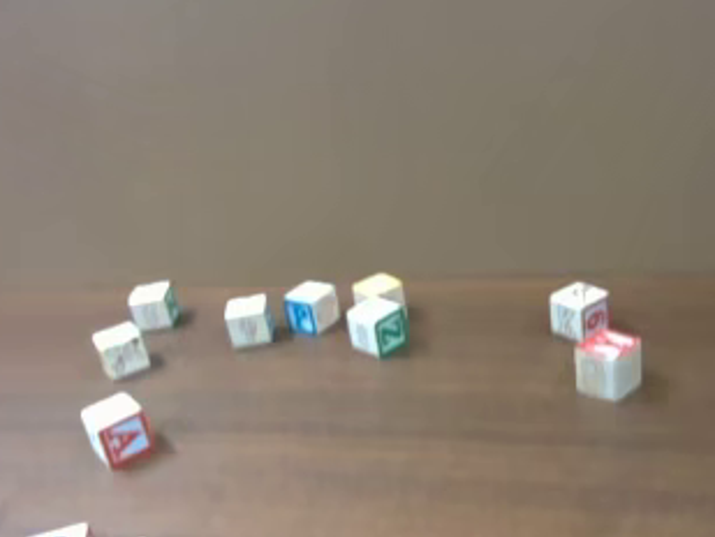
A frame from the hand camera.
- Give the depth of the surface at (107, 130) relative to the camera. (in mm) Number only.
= 698
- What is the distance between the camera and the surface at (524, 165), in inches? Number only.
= 23.2
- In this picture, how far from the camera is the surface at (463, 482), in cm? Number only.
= 39.1
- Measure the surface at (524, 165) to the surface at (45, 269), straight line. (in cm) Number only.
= 49.1
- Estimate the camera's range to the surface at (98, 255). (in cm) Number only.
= 76.0
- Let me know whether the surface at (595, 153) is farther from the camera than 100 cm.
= nope
